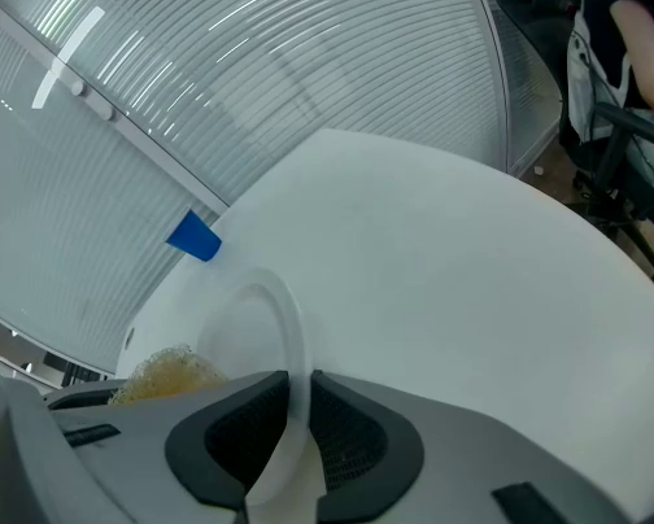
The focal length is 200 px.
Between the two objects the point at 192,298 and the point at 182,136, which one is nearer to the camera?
the point at 192,298

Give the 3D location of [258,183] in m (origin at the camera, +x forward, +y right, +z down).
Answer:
(0.351, -0.129, -0.154)

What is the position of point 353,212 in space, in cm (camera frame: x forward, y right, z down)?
(16.9, 2.3, -4.3)

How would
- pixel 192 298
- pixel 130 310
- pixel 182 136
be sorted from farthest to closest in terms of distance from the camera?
pixel 130 310 > pixel 182 136 > pixel 192 298

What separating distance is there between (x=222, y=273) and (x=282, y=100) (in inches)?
15.13

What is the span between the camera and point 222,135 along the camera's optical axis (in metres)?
0.34

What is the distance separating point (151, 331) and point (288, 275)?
354 mm

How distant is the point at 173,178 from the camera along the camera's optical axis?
1.118 ft

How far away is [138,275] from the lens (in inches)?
16.27

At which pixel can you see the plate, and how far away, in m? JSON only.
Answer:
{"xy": [256, 318], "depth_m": 0.146}

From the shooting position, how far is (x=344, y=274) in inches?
5.42

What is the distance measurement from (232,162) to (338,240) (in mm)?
377

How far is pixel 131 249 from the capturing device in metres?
0.37

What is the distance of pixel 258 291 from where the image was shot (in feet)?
0.51

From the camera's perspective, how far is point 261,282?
0.15 metres

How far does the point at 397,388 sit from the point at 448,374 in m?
0.03

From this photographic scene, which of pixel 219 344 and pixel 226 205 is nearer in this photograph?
pixel 219 344

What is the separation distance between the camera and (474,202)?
115 mm
